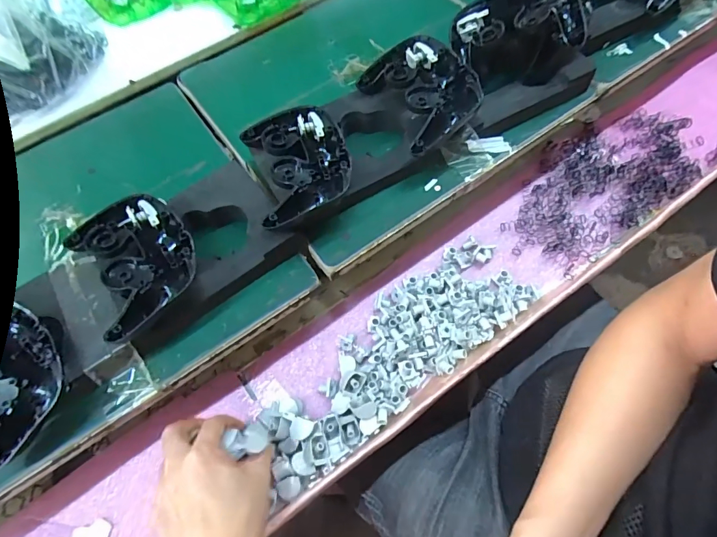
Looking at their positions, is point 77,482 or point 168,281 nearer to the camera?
point 168,281

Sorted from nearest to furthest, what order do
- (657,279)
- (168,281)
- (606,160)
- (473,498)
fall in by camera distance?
(168,281)
(473,498)
(606,160)
(657,279)

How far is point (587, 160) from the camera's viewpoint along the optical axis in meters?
0.552

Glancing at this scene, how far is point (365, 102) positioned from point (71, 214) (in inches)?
14.60

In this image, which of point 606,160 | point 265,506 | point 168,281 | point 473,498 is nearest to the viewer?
point 265,506

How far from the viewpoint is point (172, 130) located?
0.528 metres

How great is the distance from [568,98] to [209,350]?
49.1 centimetres

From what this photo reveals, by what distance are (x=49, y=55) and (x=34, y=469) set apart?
19.26 inches

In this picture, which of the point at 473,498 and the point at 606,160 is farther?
the point at 606,160

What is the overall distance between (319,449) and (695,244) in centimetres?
127.4

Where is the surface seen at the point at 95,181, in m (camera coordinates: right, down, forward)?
(-0.327, -0.109, 0.510)

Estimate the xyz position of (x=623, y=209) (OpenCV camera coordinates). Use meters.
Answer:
(0.340, -0.076, 0.525)

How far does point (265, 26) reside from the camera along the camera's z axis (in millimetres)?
626

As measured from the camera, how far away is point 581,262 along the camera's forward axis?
498 millimetres

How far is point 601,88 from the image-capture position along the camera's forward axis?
50.1 centimetres

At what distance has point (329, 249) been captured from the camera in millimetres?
433

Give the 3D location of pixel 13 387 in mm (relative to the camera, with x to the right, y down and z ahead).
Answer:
(-282, 97, 336)

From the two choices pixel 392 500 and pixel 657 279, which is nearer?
pixel 392 500

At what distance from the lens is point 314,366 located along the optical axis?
1.548 feet

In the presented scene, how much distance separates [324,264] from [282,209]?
70 mm

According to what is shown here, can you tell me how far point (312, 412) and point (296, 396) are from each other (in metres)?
0.026

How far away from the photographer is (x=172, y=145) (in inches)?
20.37

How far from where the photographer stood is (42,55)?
515mm
